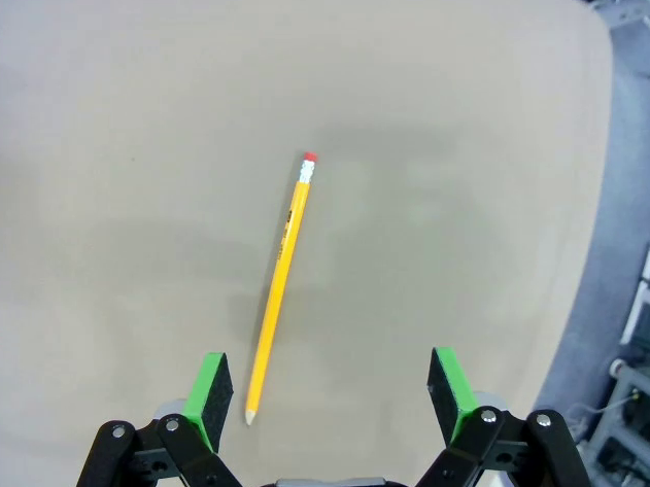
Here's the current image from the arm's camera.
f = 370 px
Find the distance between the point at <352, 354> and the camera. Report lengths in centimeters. 23.7
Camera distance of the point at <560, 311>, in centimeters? 25.4
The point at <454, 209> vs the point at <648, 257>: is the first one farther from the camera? nope
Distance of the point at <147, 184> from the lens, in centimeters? 20.4
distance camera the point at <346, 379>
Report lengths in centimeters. 24.0
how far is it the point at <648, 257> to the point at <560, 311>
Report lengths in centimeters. 176.6
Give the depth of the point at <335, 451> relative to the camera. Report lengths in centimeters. 25.1
